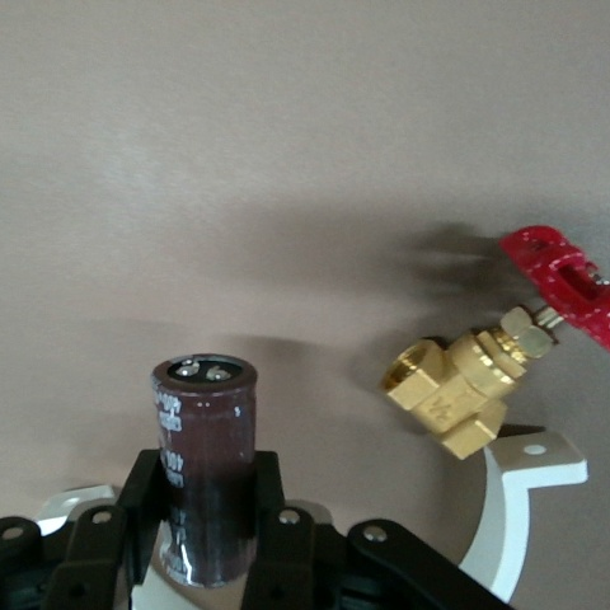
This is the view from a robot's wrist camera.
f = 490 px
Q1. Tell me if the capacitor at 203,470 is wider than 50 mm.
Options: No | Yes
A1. No

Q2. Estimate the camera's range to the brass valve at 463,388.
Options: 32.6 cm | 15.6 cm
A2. 15.6 cm

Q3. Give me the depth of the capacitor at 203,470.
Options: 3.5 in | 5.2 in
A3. 5.2 in

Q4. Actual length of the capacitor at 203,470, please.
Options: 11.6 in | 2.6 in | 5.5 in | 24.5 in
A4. 2.6 in

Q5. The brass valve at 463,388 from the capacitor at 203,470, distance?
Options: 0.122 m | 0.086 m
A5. 0.086 m

